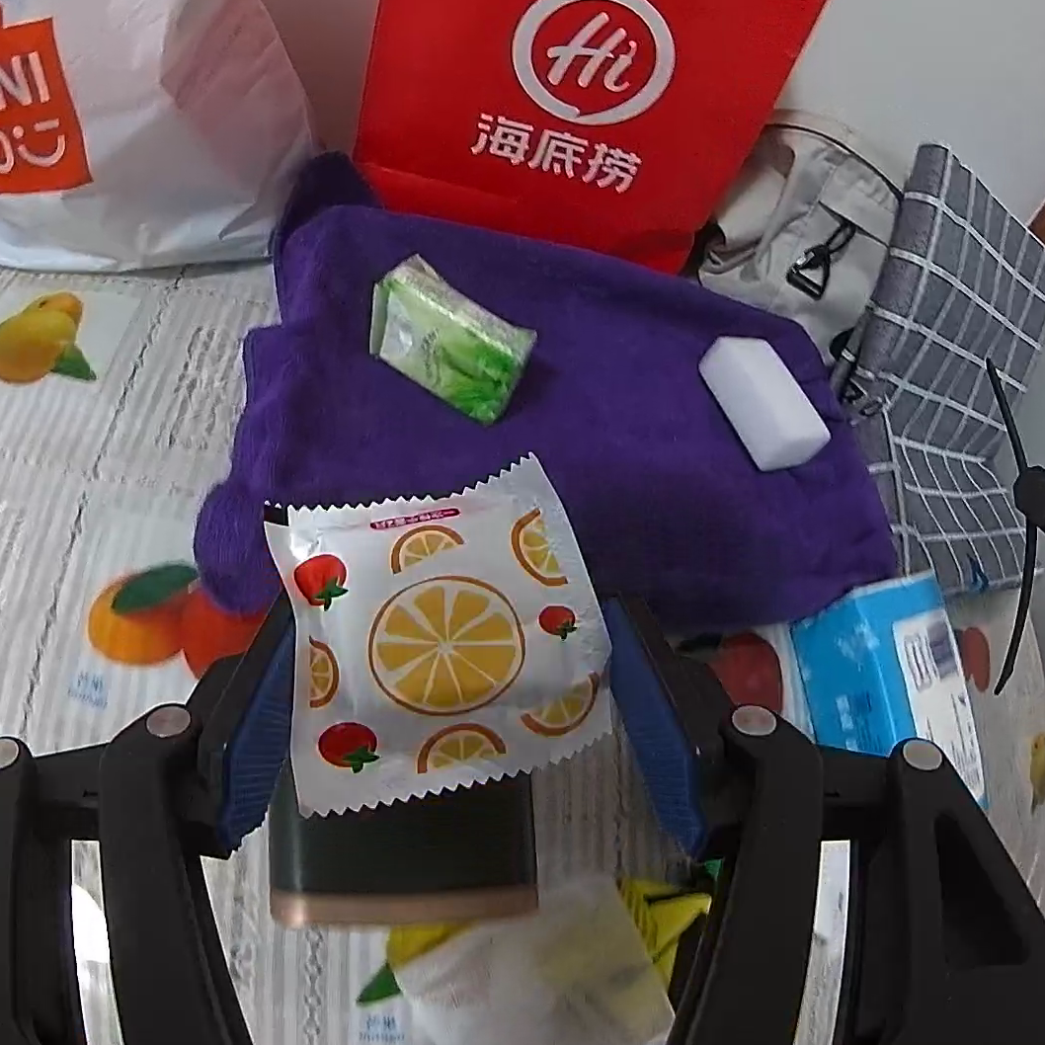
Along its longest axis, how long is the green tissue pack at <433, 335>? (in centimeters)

7.9 centimeters

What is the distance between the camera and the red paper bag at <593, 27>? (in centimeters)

24.8 centimeters

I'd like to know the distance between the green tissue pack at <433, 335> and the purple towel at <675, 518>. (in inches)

6.1 inches

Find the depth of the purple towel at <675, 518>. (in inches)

11.9 inches

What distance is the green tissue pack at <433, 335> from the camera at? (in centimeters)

27.3 centimeters

